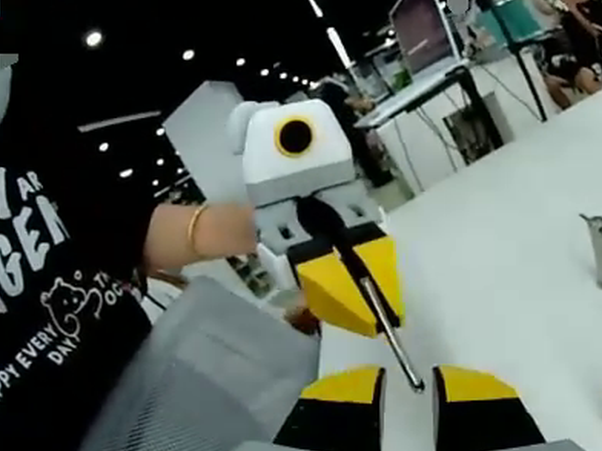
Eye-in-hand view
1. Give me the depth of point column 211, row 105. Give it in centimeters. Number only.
411.0
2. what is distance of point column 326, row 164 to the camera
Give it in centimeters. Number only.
21.8
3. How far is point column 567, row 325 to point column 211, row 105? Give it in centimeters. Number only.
452.9
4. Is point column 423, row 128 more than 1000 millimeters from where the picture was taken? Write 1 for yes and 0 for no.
1
